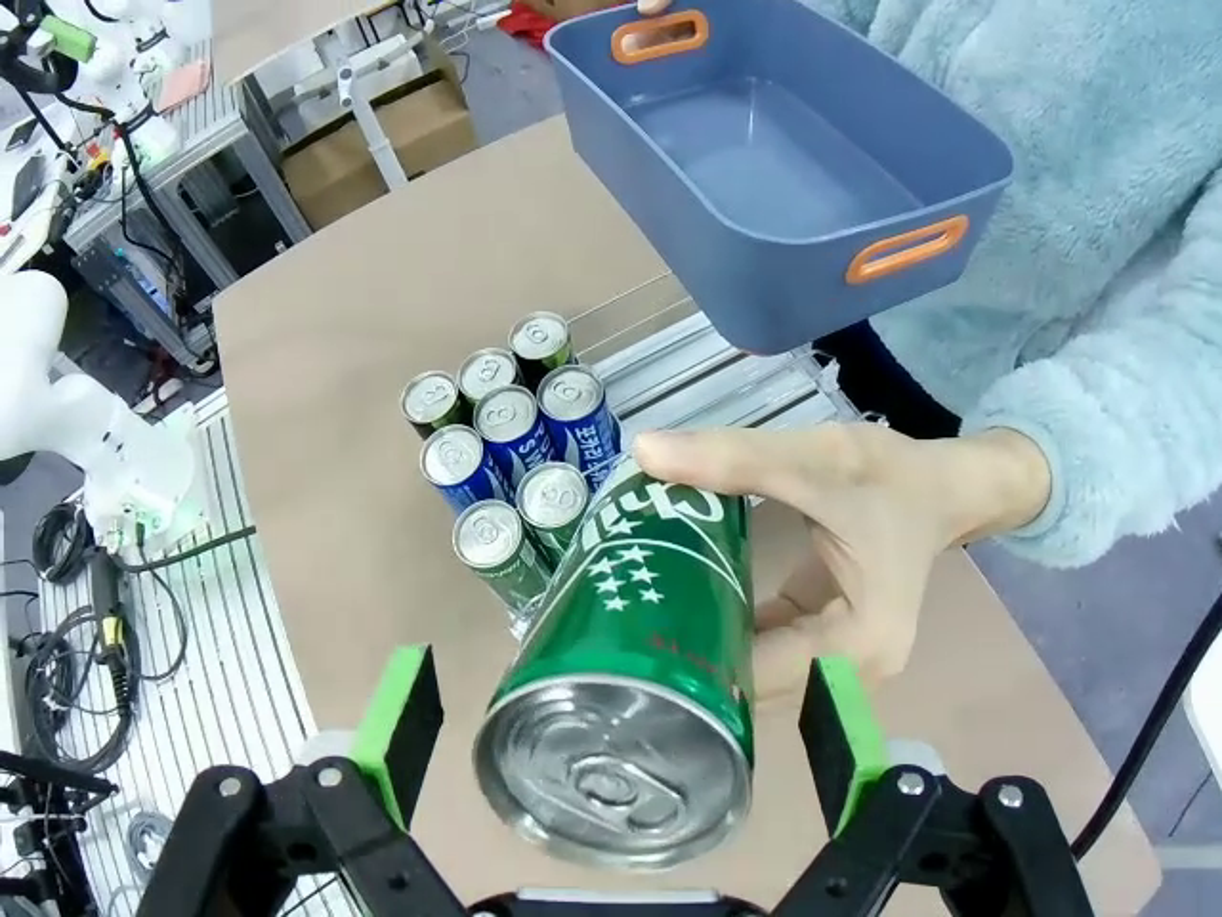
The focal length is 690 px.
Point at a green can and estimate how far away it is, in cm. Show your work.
Position in the image: (493, 545)
Endpoints: (483, 579), (531, 545)
Span in the image = sqrt((531 - 483)^2 + (579 - 545)^2) = 59 px
True span: about 4.3 cm
Distance from the camera = focal length * true span / span in the image = 690 * 4.3 / 59 = 50.3 cm
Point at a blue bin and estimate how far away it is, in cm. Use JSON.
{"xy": [812, 190], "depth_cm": 41.7}
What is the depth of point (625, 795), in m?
0.108
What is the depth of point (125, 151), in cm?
133.6
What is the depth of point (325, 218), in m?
1.850
